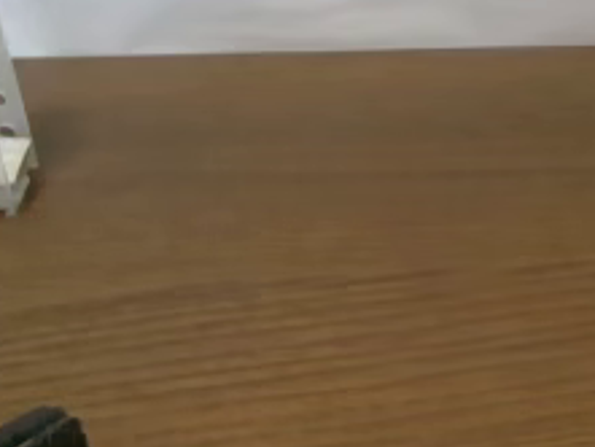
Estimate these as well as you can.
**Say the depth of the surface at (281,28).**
622 mm

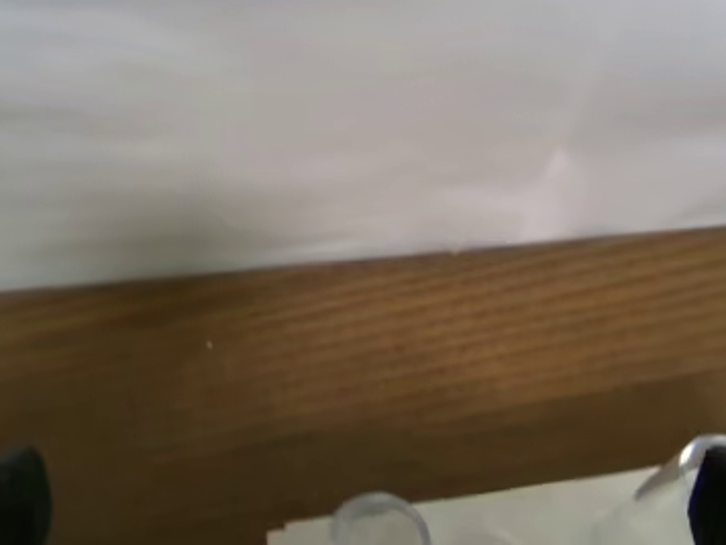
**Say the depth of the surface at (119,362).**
268 mm

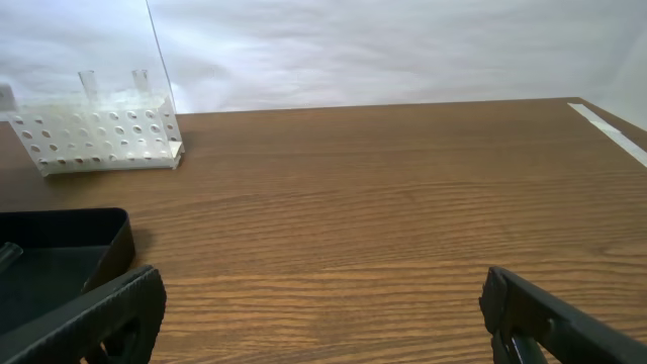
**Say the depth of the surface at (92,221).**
316 mm

